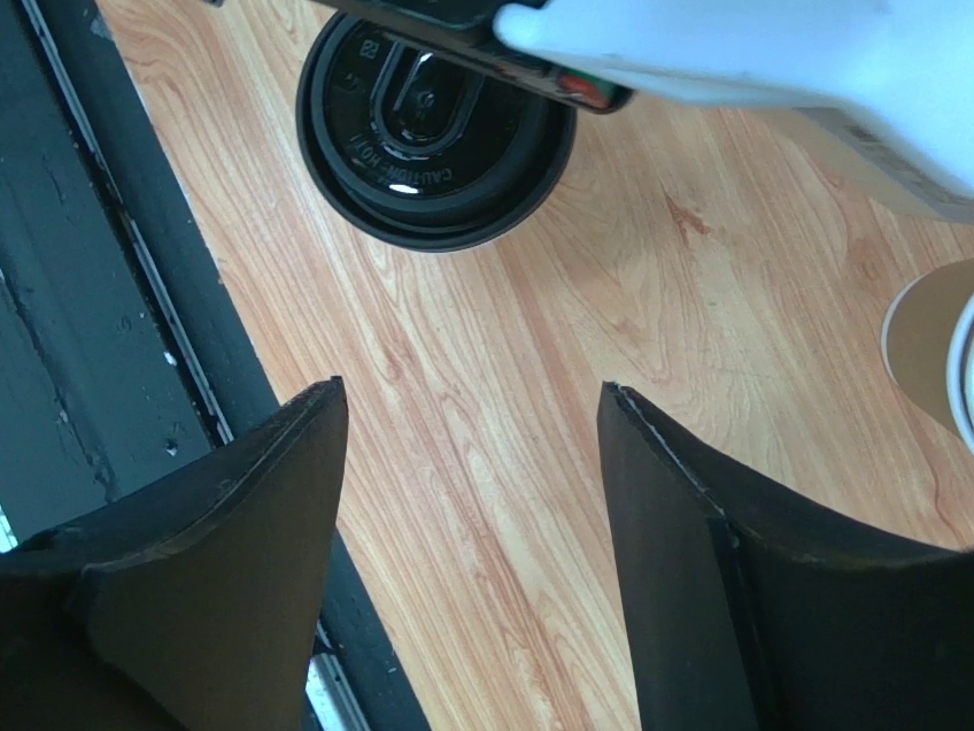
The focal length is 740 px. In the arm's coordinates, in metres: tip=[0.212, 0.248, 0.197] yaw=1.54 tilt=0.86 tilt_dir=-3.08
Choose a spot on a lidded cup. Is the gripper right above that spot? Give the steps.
Lidded cup: pixel (439, 136)
Spot straight below the gripper: (521, 341)
Gap right in the picture ≈ -0.018 m
Gap up in the picture ≈ 0.068 m
Picture right, in the arm's axes = (cos(yaw), sin(yaw)) = (cos(1.54), sin(1.54)) = (0.031, 1.000)
Picture up, in the arm's axes = (-sin(yaw), cos(yaw)) = (-1.000, 0.031)
Move = gap right * picture right + gap up * picture up = -0.018 * (0.031, 1.000) + 0.068 * (-1.000, 0.031) = (-0.069, -0.016) m
New position = tip + move = (0.212, 0.248) + (-0.069, -0.016) = (0.143, 0.232) m
Length of the move = sqrt((-0.069)^2 + (-0.016)^2) = 0.071 m
Lined up (within 0.02 m)? 0.071 >= 0.02, so no
